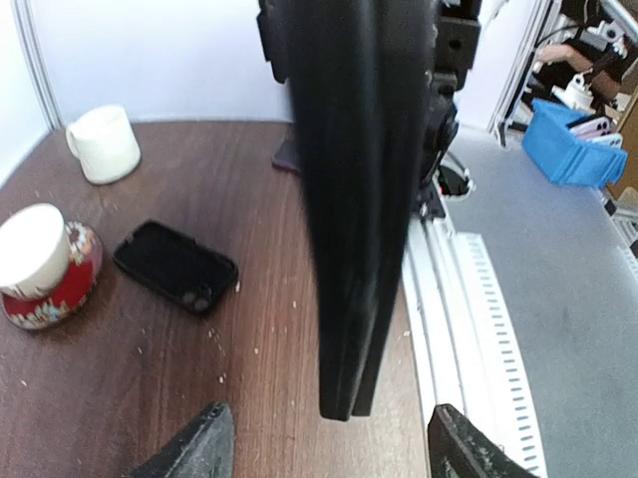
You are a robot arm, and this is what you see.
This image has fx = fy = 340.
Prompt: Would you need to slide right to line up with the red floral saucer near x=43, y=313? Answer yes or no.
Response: no

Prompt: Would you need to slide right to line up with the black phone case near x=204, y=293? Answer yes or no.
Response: no

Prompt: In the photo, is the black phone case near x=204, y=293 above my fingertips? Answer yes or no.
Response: yes

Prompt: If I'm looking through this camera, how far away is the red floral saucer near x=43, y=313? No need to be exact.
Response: ~28 cm

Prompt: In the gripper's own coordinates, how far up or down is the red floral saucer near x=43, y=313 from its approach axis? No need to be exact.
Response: down: 10 cm

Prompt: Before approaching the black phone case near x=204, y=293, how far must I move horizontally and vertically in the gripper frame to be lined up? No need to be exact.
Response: left: 13 cm, then down: 9 cm

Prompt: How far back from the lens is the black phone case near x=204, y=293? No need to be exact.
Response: ~34 cm

